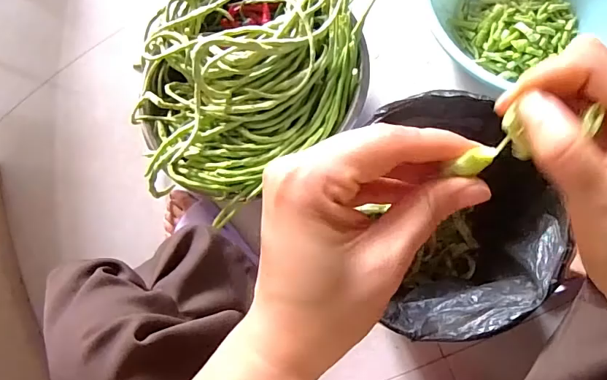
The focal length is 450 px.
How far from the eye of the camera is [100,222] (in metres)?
0.813

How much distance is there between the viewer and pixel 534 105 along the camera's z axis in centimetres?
15.5

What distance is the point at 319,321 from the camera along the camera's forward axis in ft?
0.551

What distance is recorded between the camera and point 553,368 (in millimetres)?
382

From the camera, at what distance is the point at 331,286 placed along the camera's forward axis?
0.164m

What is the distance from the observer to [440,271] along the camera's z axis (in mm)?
644

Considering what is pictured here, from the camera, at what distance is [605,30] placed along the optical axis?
2.005 ft

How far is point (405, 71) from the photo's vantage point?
28.22 inches
